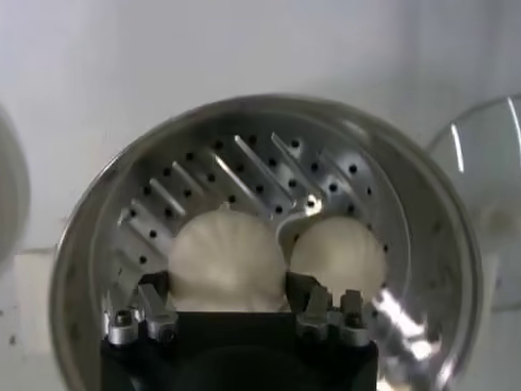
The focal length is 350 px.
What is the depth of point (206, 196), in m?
0.29
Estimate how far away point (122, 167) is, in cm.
22.2
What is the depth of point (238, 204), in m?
0.29
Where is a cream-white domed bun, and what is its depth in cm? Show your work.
Position in the image: (337, 254)
Opposite edges: (307, 232), (380, 288)
Size in pixels = sqrt((380 - 307)^2 + (288 - 232)^2) = 92 px
Physical size: about 7.1 cm
Depth = focal length * physical size / size in pixels = 350 * 7.1 / 92 = 27.0 cm
